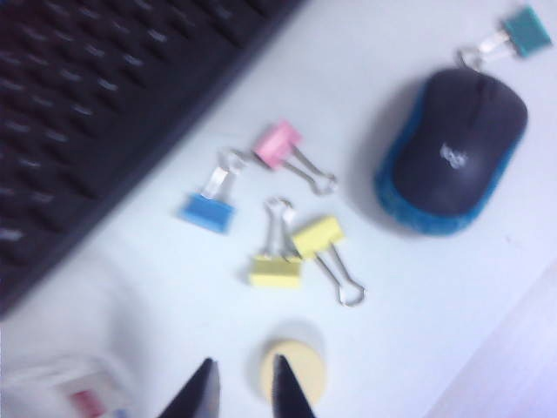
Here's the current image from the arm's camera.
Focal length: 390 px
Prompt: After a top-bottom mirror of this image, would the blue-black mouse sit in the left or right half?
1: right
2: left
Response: 1

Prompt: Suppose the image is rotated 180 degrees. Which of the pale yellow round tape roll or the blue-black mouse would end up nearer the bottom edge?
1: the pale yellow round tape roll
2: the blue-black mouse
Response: 2

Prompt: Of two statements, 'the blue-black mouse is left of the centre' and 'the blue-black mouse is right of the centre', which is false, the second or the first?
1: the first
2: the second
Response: 1

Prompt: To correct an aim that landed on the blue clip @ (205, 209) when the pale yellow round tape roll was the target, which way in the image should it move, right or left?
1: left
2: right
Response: 2

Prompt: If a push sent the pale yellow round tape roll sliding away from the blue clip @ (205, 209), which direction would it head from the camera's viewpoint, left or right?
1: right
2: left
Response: 1

